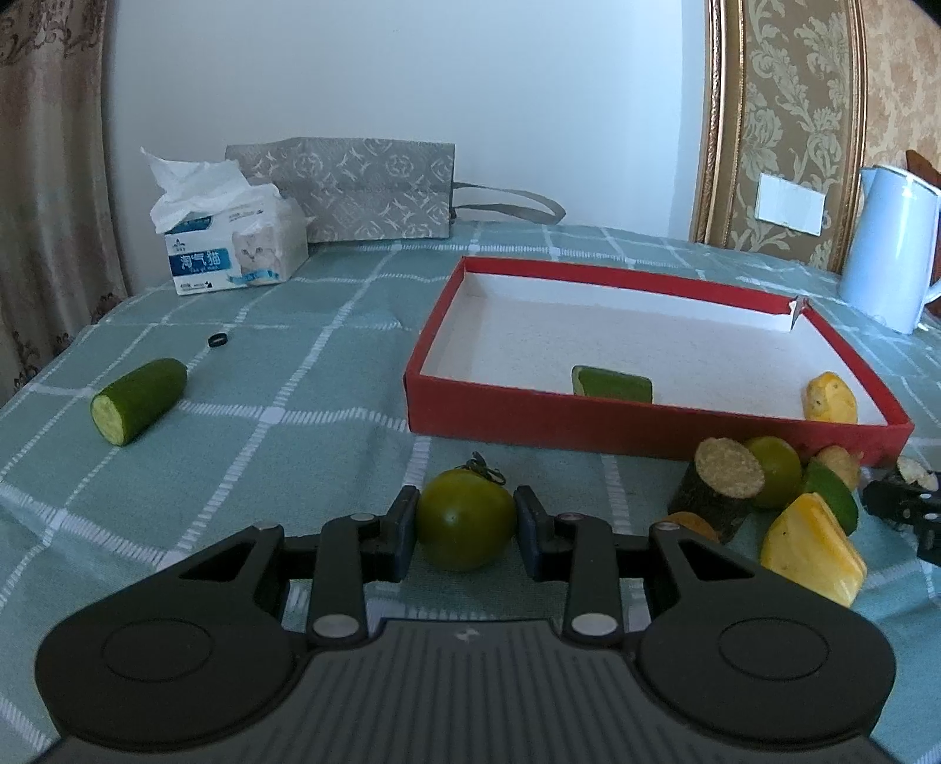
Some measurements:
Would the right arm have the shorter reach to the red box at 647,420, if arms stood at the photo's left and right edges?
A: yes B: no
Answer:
A: yes
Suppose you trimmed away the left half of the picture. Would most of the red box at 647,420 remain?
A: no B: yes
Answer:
B: yes
